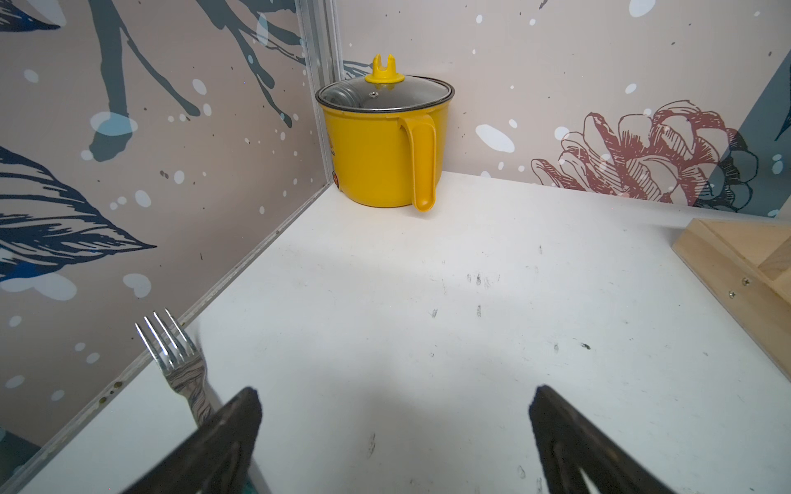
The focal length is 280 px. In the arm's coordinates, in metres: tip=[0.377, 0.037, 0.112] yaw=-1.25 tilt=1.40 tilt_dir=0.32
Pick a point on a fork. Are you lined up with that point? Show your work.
Fork: at (179, 361)
Going straight down, the gripper lands at: (394, 492)
Gap right in the image ≈ -0.165 m
Gap up in the image ≈ 0.073 m
Image right, in the arm's axes = (cos(yaw), sin(yaw)) = (cos(-1.25), sin(-1.25)) = (0.315, -0.949)
Image up, in the arm's axes = (-sin(yaw), cos(yaw)) = (0.949, 0.315)
Move = gap right × image right + gap up × image up = -0.165 × (0.315, -0.949) + 0.073 × (0.949, 0.315) = (0.017, 0.180) m
Target = tip + move = (0.377, 0.037) + (0.017, 0.180) = (0.394, 0.217) m
Distance to move = √(0.017² + 0.180²) = 0.181 m
Lined up (within 0.02 m)? 0.181 ≥ 0.02, so no
